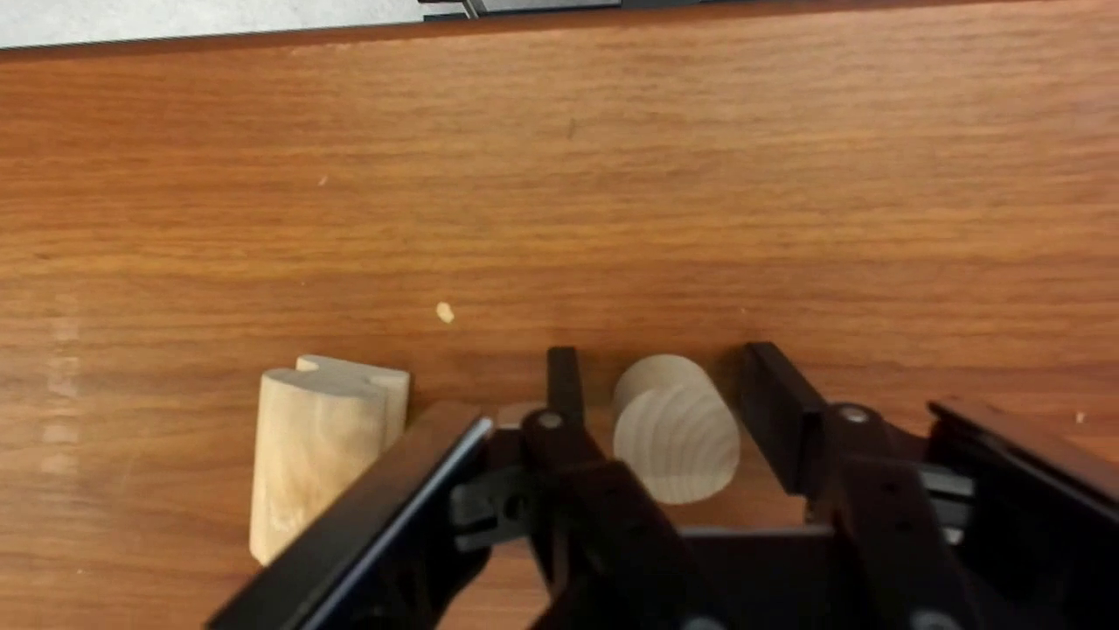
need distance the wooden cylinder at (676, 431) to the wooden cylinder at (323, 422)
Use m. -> roughly 0.081 meters
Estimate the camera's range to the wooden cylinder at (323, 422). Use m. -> 0.147 meters from the camera.
